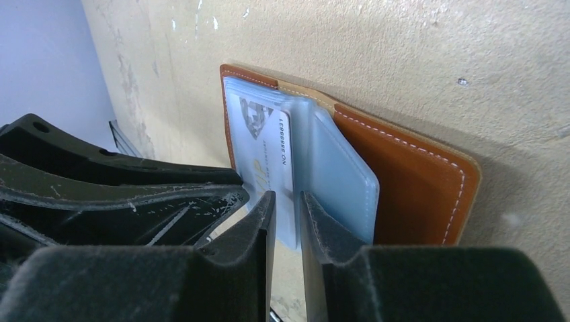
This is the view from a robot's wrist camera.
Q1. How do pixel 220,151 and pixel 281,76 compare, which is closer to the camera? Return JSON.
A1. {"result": "pixel 281,76"}

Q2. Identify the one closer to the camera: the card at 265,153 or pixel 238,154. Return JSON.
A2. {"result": "card at 265,153"}

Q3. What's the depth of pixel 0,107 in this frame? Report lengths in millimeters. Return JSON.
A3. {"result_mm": 509}

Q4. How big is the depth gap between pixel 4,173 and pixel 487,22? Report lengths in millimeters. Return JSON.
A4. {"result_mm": 41}

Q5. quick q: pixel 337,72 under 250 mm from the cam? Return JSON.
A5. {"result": true}

